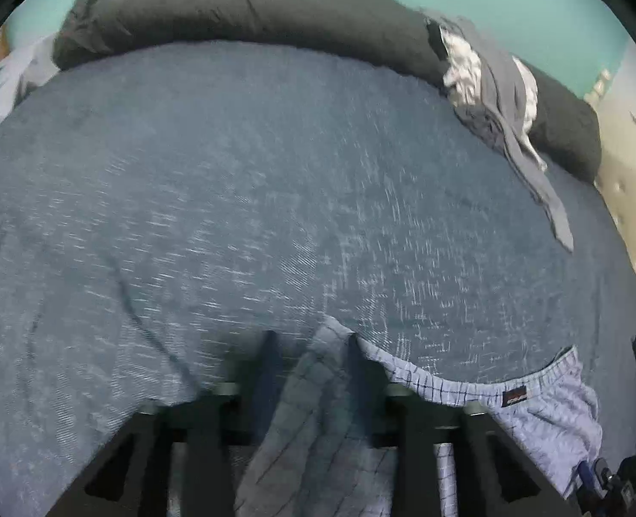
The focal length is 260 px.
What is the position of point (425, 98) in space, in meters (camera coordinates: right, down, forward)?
(0.216, -0.321, 0.428)

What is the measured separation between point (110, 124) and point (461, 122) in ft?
1.97

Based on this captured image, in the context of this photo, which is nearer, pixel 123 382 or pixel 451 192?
pixel 123 382

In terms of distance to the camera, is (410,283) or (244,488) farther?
(410,283)

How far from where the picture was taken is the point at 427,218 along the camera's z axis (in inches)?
9.21

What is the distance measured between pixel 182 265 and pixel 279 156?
135mm

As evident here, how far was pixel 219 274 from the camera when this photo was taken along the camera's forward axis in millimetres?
160

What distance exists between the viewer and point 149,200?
17.6cm

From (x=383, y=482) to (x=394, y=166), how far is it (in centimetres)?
27.9

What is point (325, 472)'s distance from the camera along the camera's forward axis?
110 mm

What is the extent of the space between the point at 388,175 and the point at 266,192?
0.410ft

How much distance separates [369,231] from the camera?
207mm

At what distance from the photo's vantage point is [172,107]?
0.821 ft

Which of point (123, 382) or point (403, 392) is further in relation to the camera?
point (123, 382)

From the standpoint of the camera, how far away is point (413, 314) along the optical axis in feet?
0.58

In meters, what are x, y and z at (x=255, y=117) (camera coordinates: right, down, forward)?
(-0.069, -0.157, 0.259)

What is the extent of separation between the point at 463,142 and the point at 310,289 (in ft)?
1.31

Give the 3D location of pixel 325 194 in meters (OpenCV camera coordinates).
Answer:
(0.006, -0.054, 0.216)

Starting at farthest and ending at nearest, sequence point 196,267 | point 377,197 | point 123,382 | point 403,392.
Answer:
point 377,197 → point 196,267 → point 123,382 → point 403,392

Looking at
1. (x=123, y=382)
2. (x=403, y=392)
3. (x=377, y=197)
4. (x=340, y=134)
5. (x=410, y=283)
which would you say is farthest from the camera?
(x=340, y=134)

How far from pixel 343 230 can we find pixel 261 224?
61 millimetres

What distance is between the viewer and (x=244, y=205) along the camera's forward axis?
19.2cm

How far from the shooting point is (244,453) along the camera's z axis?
10.6 centimetres
